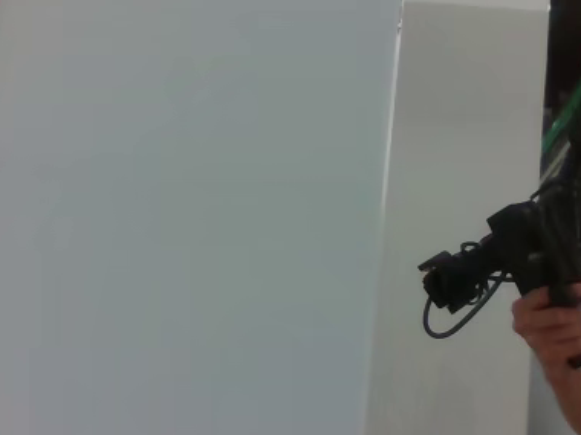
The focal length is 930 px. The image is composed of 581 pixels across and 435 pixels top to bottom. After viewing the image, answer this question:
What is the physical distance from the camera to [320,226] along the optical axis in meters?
0.825

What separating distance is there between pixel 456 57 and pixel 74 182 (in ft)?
4.754

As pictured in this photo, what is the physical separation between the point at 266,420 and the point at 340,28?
14.55 inches

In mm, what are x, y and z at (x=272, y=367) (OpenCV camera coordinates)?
(-15, 128, 790)

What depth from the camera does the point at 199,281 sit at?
80.9 centimetres

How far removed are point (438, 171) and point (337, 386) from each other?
1.317m

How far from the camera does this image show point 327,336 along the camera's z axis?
79.8cm

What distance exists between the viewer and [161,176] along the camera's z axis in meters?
0.836

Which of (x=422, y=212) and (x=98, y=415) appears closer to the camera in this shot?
(x=98, y=415)

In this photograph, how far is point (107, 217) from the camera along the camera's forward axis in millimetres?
825

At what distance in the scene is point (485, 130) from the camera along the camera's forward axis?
2076 mm

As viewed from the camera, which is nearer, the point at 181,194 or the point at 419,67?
the point at 181,194

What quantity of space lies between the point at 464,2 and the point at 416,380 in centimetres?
88.5

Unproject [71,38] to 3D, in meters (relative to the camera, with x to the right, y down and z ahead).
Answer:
(-0.207, -0.169, 0.875)

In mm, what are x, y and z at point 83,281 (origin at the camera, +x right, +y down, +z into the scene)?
(-182, 56, 809)

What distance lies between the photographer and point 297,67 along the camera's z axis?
868 mm

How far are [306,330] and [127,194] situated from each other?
202 millimetres

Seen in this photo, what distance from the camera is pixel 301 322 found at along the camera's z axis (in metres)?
0.801

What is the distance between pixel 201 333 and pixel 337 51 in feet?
0.961

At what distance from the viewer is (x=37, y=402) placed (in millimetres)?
780

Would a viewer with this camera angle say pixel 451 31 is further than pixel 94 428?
Yes
